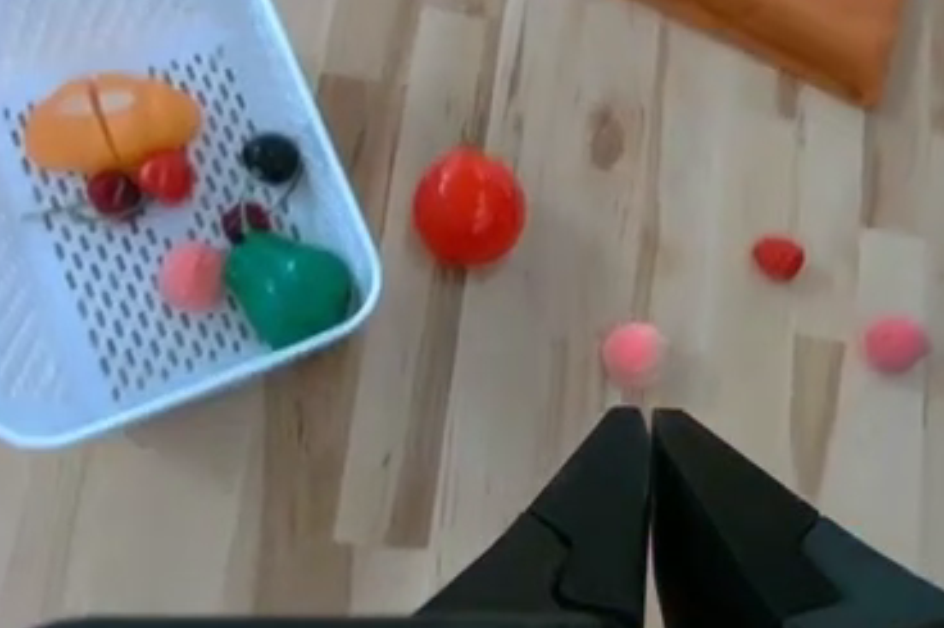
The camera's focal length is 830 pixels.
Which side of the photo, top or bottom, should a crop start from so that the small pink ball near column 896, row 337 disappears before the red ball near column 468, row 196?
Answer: bottom
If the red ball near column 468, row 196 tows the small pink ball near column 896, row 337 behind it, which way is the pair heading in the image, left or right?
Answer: left
